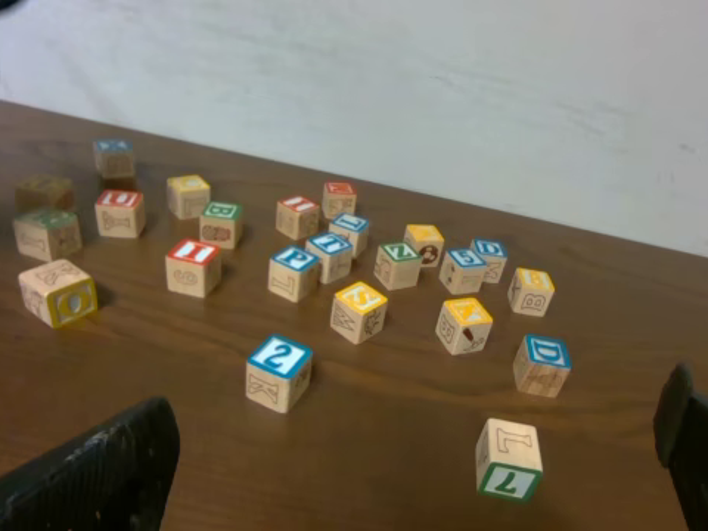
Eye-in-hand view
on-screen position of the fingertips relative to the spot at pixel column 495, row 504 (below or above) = above
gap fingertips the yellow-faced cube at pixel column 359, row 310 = 25 cm
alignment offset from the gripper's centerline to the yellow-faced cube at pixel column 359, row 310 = left 4 cm / down 10 cm
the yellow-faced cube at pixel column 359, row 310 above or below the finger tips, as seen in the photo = above
